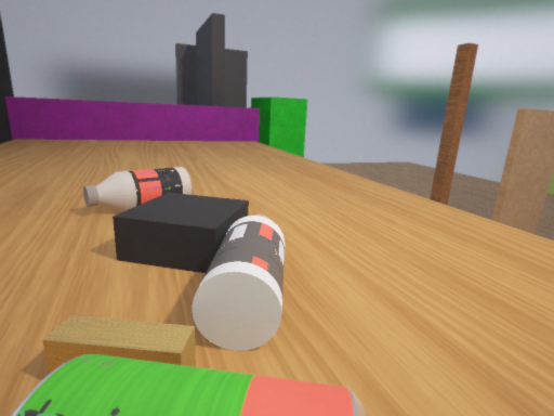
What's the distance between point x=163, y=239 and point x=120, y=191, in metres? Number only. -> 0.19
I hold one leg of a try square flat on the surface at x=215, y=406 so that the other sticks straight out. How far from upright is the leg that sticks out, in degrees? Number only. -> 1
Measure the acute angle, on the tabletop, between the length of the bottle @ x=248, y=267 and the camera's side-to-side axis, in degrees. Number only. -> 88
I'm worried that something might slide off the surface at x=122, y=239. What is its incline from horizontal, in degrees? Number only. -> 90
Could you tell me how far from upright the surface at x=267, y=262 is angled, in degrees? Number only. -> 53
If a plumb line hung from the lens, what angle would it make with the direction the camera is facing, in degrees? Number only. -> 74
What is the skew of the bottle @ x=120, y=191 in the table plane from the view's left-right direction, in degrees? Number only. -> 41
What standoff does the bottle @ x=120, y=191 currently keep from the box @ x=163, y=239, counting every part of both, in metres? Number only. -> 0.07
